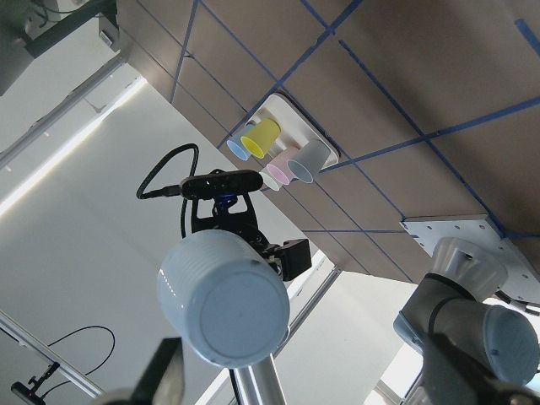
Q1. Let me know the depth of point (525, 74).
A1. About 18.1in.

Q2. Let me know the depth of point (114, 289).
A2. About 90.9in.

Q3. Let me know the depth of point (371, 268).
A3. About 53.6in.

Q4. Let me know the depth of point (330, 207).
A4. About 46.6in.

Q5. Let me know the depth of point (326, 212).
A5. About 48.7in.

